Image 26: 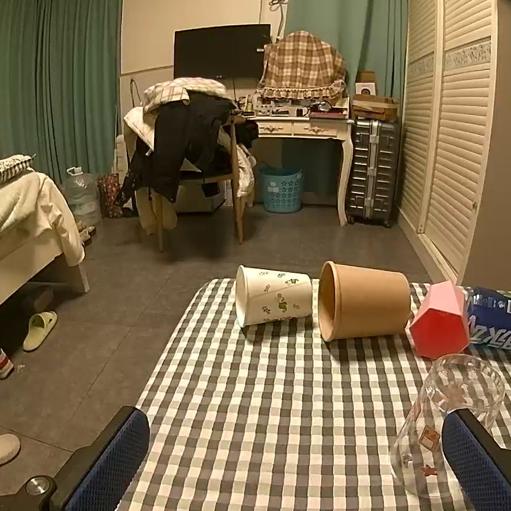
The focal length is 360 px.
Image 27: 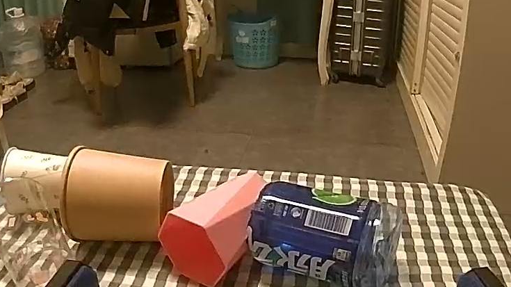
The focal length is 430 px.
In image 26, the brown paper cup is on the right.
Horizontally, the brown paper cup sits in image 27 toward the left.
